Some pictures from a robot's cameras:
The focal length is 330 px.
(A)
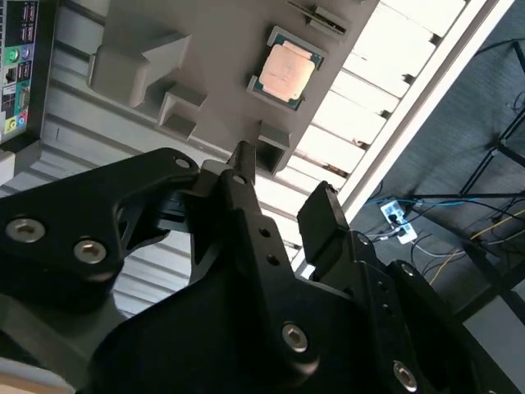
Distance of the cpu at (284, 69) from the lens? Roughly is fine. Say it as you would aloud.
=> Thirty centimetres
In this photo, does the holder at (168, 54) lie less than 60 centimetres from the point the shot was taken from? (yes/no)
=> Yes
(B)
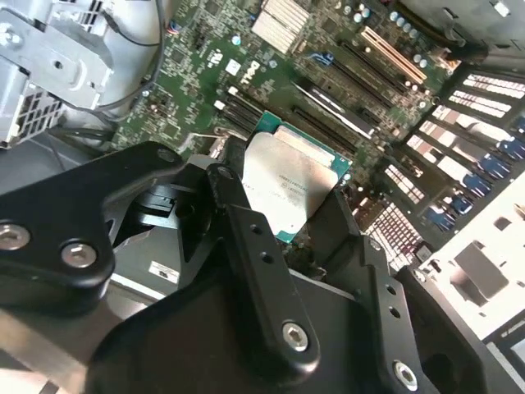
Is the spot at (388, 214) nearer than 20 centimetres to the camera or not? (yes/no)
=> No
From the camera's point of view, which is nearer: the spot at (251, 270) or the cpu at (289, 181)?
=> The spot at (251, 270)
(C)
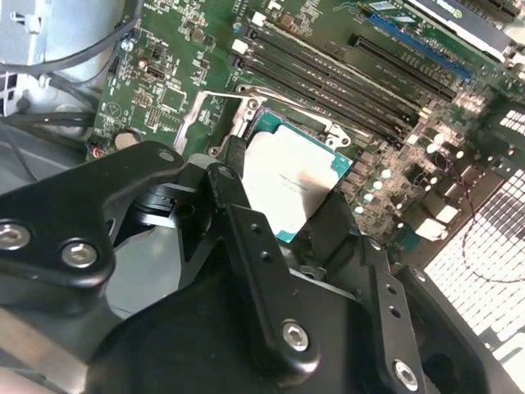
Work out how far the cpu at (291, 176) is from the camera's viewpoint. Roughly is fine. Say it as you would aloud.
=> Fourteen centimetres
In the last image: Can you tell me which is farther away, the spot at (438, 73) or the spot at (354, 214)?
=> The spot at (354, 214)
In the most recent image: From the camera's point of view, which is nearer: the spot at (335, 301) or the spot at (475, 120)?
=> The spot at (335, 301)
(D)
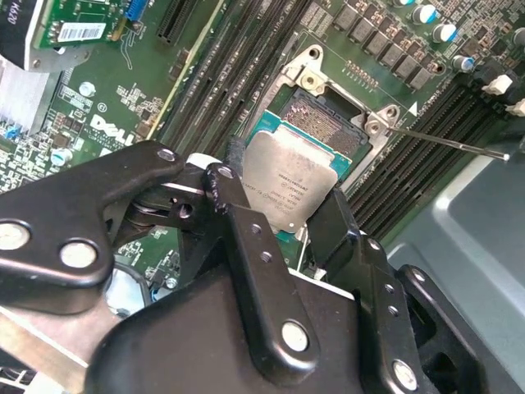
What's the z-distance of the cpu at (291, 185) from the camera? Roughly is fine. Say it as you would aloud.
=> Fourteen centimetres
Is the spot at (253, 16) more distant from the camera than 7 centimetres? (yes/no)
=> Yes
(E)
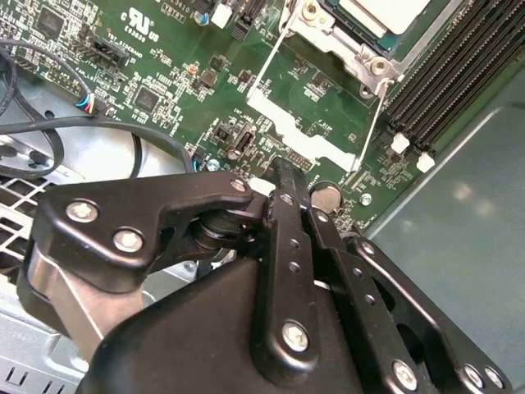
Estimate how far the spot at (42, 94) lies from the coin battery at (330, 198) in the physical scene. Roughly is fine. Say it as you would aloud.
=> Nineteen centimetres
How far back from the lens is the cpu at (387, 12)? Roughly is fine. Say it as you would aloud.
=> Sixteen centimetres
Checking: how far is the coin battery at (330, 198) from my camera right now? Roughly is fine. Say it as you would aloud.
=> Twenty-one centimetres
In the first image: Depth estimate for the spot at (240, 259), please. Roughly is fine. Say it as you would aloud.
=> Eight centimetres
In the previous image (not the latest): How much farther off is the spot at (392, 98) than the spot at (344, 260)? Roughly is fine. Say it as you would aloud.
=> Seven centimetres
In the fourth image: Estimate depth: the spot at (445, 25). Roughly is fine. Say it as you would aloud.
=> Sixteen centimetres
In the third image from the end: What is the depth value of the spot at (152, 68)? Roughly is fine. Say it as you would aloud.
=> Twenty-three centimetres
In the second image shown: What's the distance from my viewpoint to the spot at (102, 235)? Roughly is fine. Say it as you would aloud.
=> Seven centimetres
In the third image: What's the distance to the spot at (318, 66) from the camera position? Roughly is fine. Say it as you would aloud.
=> Twenty-four centimetres
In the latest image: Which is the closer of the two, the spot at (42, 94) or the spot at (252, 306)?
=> The spot at (252, 306)
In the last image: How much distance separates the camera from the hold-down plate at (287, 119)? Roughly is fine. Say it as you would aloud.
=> Nineteen centimetres
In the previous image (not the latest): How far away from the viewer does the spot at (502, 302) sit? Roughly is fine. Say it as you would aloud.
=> Fifteen centimetres
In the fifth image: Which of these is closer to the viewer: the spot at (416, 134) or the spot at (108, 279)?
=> The spot at (108, 279)
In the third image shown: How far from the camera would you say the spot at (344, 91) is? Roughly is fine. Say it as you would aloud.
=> Twenty-five centimetres
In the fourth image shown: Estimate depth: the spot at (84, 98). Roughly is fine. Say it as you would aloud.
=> Eighteen centimetres
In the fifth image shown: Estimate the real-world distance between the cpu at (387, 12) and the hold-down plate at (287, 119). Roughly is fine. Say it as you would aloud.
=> Seven centimetres
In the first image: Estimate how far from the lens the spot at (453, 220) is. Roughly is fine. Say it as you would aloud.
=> One hundred thirty-seven centimetres
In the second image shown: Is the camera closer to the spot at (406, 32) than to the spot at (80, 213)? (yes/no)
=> No
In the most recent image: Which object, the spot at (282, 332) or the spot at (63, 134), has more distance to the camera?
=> The spot at (63, 134)
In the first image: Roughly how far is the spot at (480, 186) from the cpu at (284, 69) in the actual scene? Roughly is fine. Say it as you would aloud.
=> One hundred thirty centimetres
